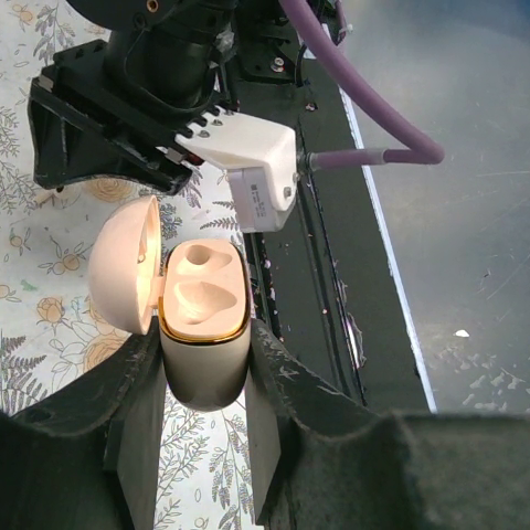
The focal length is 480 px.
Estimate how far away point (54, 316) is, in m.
0.334
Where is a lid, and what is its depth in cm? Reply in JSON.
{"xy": [126, 248], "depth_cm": 11.6}
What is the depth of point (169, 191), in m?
0.268
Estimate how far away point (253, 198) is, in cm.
25.9
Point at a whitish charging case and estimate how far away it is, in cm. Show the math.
Position in the image: (198, 297)
Opposite edges: (110, 218), (246, 366)
Apparent size = √((246 - 110)² + (366 - 218)²) = 201 px
True size ≈ 5.1 cm
Depth = focal length · true size / apparent size = 480 · 5.1 / 201 = 12.2 cm
